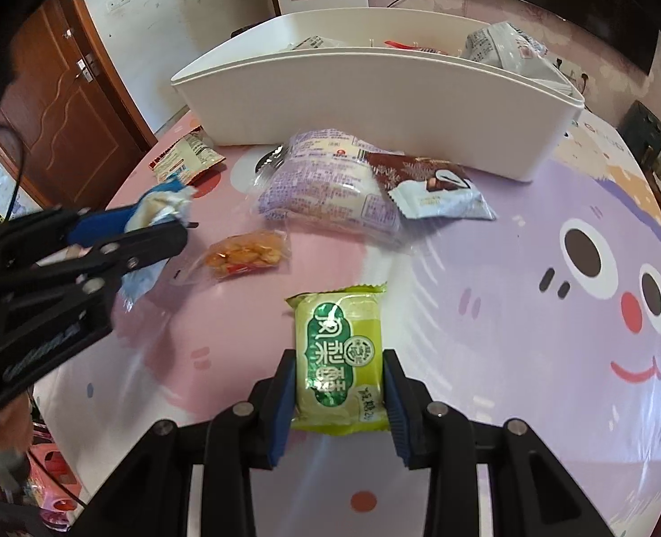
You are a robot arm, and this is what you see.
Operator: Camera-to-spot at column 270, row 316 range (millimeters)?
Robot: 144
Operator: Please report the distance between the lens and the spot at column 317, row 84. Answer in millimeters.
Robot: 148
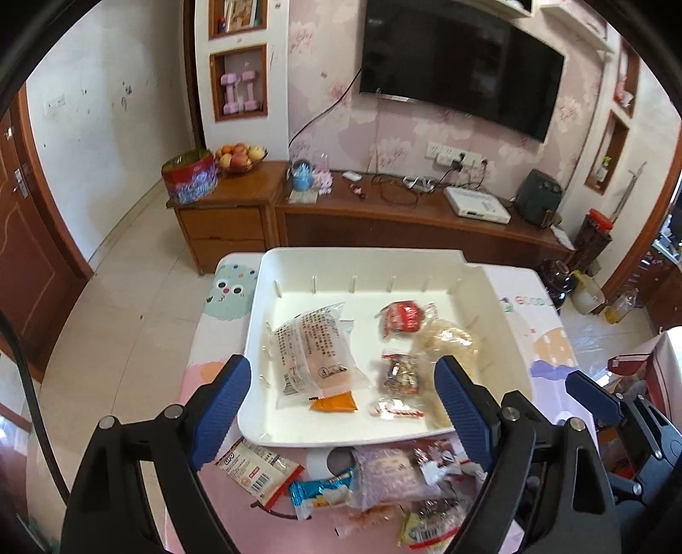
Operator: Camera-to-spot at column 425, row 390 range (millimeters)?
Robot: 284
Operator: Please report the distance between the lens and the spot at column 351, row 489. Answer in millimeters.
Robot: 208
